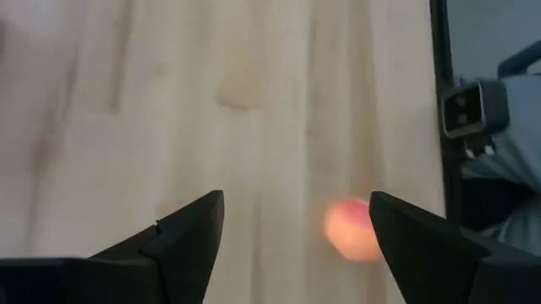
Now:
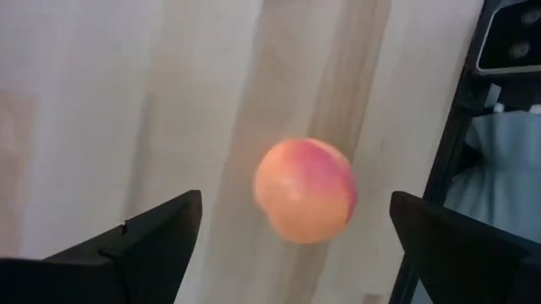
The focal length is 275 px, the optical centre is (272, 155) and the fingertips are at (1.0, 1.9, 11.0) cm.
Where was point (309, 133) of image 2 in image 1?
[351, 191]
